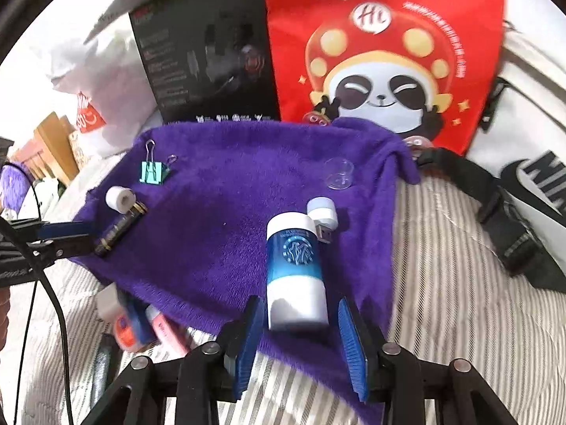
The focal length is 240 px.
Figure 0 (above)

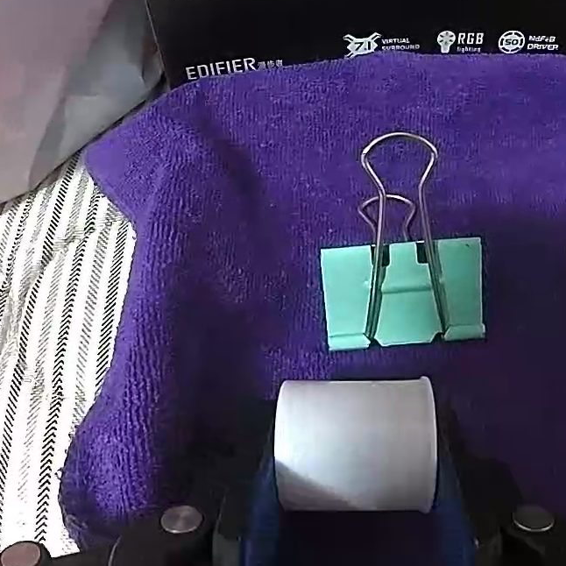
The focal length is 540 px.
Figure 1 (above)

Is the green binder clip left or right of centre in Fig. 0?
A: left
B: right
A
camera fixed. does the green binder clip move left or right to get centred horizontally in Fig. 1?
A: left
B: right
A
